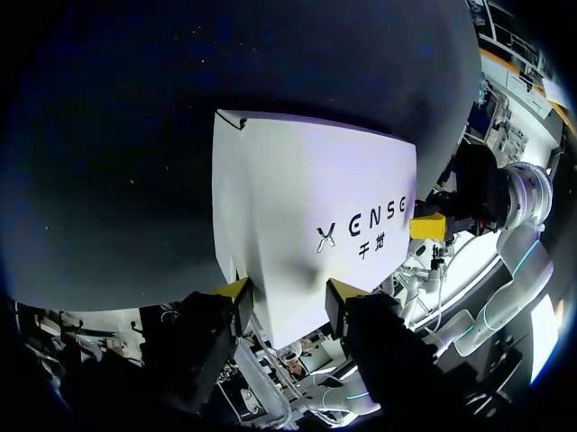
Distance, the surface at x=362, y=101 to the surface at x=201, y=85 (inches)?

5.4 inches

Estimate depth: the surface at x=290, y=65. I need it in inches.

3.8 inches

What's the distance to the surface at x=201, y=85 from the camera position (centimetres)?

8.1 centimetres

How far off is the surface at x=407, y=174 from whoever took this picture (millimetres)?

171 millimetres

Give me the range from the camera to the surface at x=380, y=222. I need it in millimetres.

155 millimetres

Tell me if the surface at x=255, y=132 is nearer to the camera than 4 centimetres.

no

